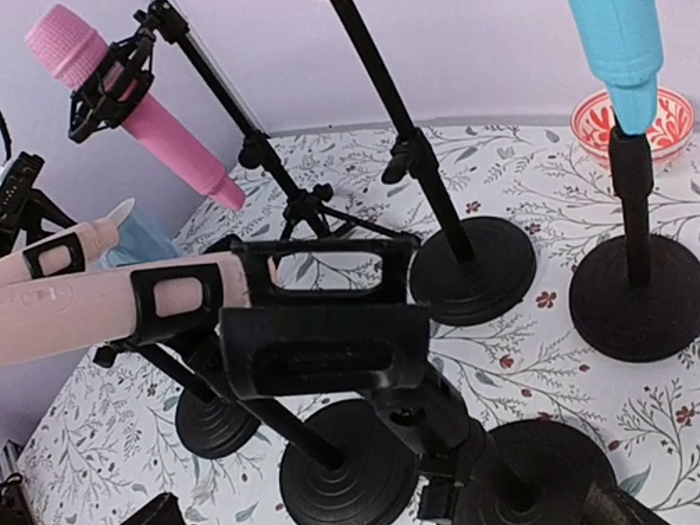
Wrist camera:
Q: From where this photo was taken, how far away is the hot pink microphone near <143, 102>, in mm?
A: Estimated at 315 mm.
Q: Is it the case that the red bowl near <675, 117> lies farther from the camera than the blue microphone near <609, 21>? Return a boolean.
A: true
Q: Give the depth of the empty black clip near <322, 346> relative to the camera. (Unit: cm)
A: 9.9 cm from the camera.
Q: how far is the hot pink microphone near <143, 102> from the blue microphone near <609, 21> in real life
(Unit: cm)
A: About 30.4 cm, straight-line.
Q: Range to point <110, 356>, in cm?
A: About 32.9 cm from the camera.
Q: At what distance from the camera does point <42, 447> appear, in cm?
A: Somewhere near 55.9 cm.
